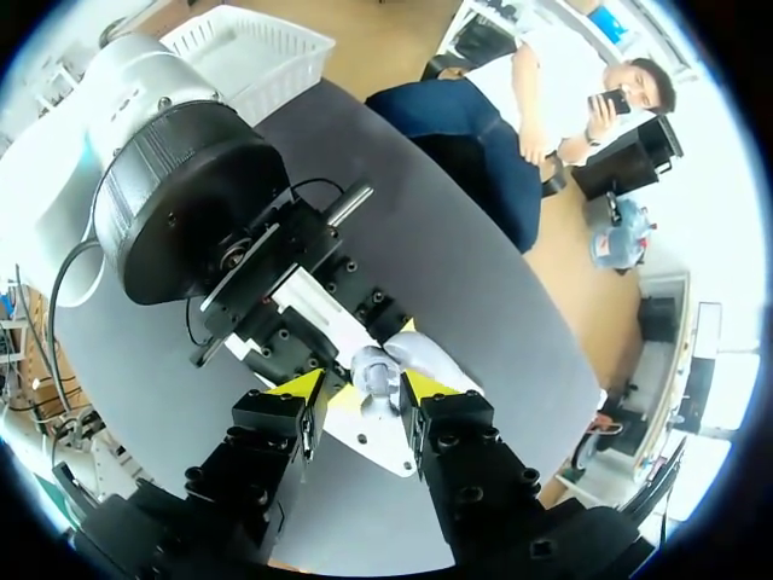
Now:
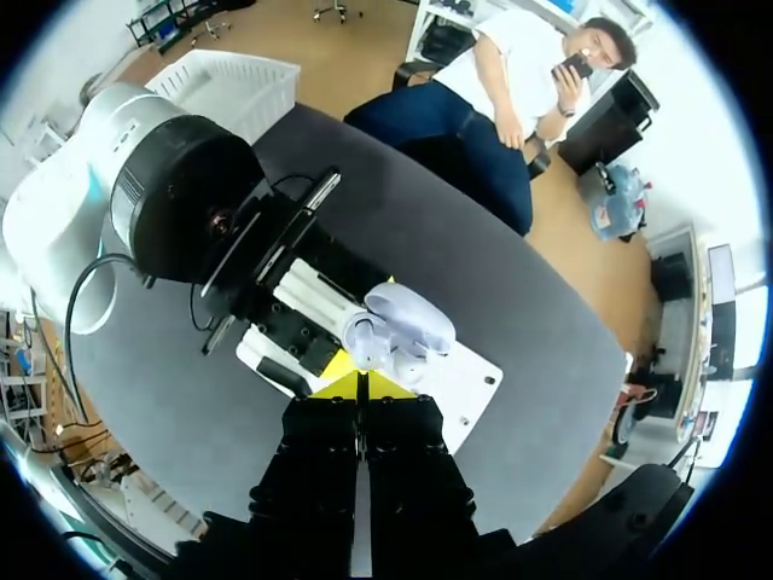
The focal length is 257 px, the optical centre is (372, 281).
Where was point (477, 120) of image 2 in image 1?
[501, 127]
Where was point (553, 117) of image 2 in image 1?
[578, 142]
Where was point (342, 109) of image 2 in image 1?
[365, 90]
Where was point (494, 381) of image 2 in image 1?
hidden
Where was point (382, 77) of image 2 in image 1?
[412, 64]
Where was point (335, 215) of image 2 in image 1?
hidden
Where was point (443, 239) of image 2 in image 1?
[450, 253]
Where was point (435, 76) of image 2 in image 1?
[467, 75]
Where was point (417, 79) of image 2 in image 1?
[448, 73]
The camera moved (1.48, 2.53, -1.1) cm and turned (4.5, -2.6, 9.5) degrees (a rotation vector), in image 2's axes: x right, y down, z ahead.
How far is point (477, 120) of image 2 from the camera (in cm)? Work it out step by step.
Match in image 1: (501, 127)
Lens distortion: too large to triangulate
Depth: about 65.0 cm
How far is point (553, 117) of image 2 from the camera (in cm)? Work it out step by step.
Match in image 1: (578, 142)
Lens distortion: too large to triangulate
Depth: about 57.3 cm
